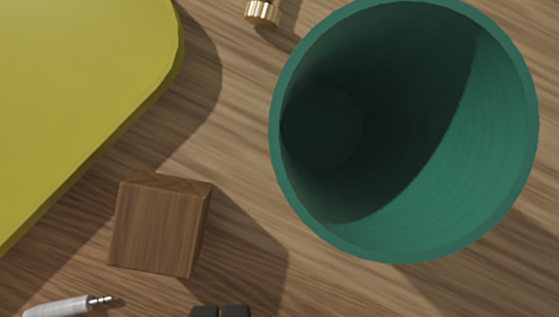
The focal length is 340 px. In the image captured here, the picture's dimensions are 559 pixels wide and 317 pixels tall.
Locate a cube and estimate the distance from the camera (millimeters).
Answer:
(160, 224), 155 millimeters

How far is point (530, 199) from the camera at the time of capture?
218mm

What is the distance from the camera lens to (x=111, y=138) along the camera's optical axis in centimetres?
17.5

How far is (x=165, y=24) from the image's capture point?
181mm

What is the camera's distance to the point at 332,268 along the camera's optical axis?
209 mm

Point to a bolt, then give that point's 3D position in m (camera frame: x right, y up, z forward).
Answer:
[265, 8], at (-0.009, 0.077, 0.171)

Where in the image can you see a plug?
(64,308)

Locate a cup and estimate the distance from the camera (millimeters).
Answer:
[404,127], 159 millimeters

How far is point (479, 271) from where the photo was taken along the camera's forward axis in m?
0.219

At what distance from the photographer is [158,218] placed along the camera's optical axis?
154mm

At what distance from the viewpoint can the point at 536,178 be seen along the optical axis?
21.8 centimetres

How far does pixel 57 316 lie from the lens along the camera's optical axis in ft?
0.609
